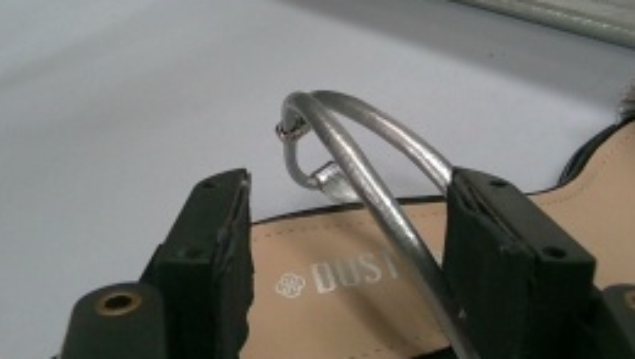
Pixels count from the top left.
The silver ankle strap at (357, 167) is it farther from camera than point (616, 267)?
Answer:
No
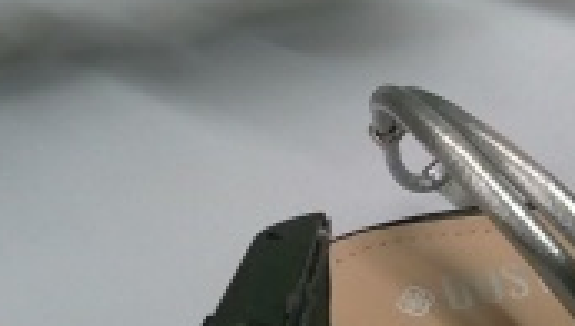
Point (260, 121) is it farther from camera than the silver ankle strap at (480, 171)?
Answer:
Yes
